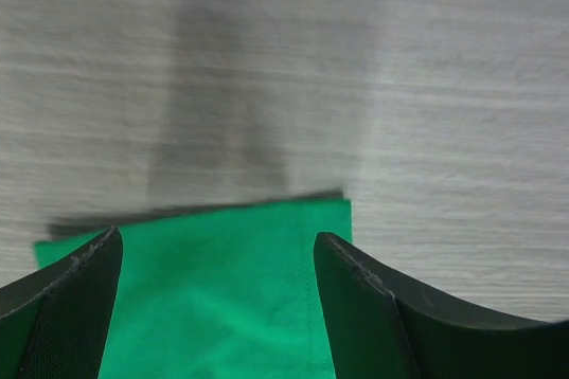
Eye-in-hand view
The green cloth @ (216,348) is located 7.3 centimeters from the end effector's fingertips.
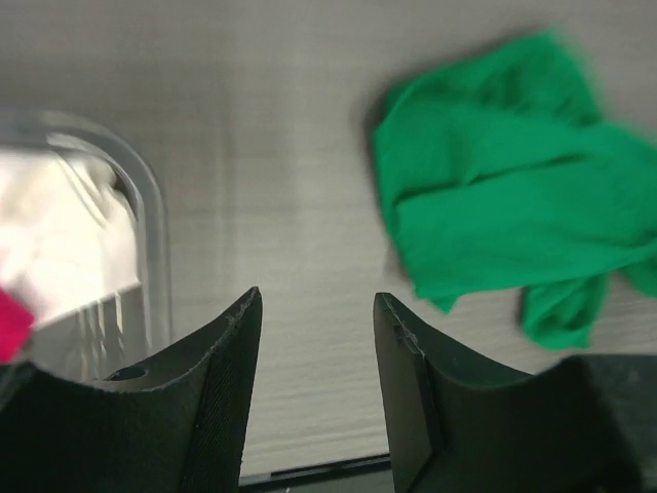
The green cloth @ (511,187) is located 20.2 centimeters from the end effector's fingertips.
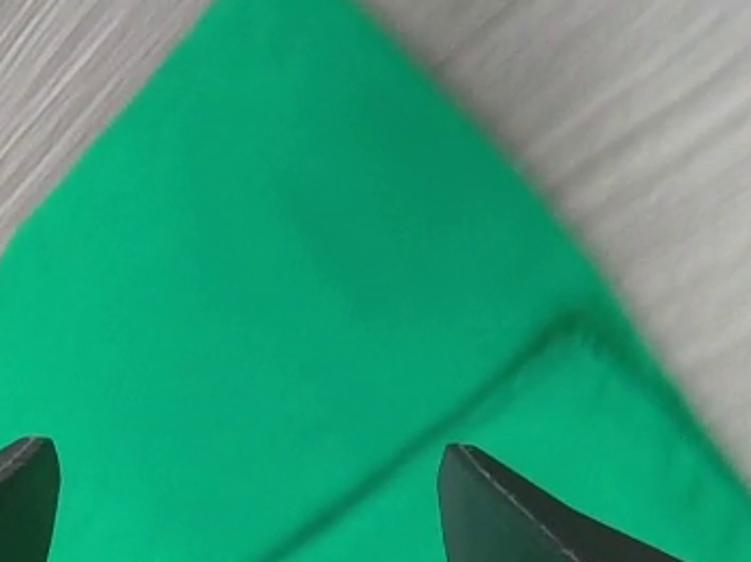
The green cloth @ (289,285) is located 11.3 centimeters from the end effector's fingertips.
